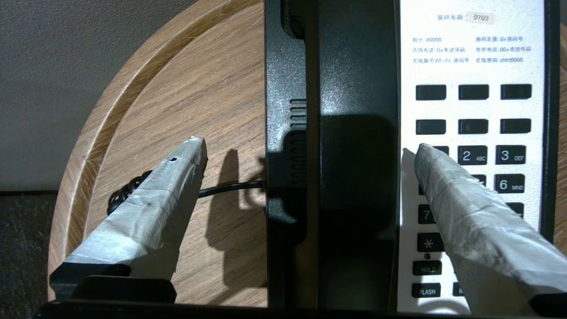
For the surface at (19, 21) and the surface at (391, 17), whose distance to the camera is larger?
the surface at (19, 21)
For this image, determine the depth of the surface at (292, 141). [millimeters]
approx. 142 mm
Would you say the surface at (552, 298) or the surface at (399, 212) is farther from the camera?
the surface at (399, 212)
How far is the keys near (509, 155) from the surface at (552, 298)? [millimeters]
approx. 104 mm
what's the real distance the surface at (292, 141) to the handset near (354, 88)
[millimeters]
approx. 40 mm
Would you say the handset near (354, 88) lies more than 80 mm from where the camera is?
yes
Need depth of the keys near (509, 155) from the camera. [millimeters]
approx. 145 mm
how far apart the surface at (231, 286) and the surface at (391, 17)
[millimeters]
approx. 186 mm
